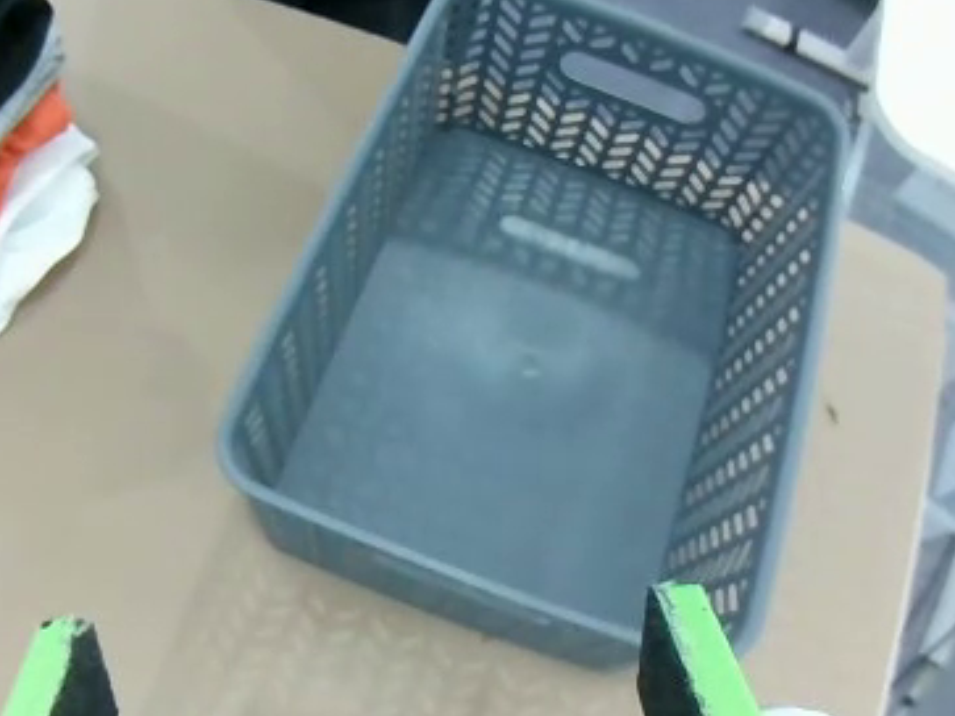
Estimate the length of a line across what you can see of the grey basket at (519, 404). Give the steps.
Physical span ≈ 22.1 cm
Opposite edges: (315, 230), (804, 418)
Apparent span = √((804 − 315)² + (418 − 230)²) = 524 px
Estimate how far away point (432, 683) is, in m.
0.447
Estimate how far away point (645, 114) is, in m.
0.511
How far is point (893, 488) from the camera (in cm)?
51.1
